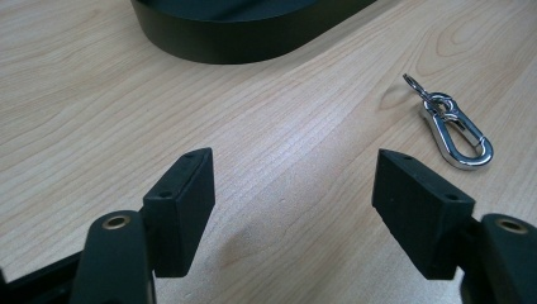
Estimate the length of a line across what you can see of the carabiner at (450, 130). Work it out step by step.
Real size ≈ 6.4 cm
Opposite edges: (403, 75), (481, 166)
Size in pixels = sqrt((481 - 403)^2 + (166 - 75)^2) = 120 px
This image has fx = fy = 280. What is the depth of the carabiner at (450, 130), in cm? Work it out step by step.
Distance from the camera = focal length * real size / size in pixels = 280 * 6.4 / 120 = 14.9 cm
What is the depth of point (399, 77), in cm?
18.0
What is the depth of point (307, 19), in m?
0.183
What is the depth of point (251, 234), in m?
0.121
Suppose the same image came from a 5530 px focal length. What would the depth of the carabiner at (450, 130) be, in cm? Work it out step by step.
Distance from the camera = focal length * real size / size in pixels = 5530 * 6.4 / 120 = 294.9 cm
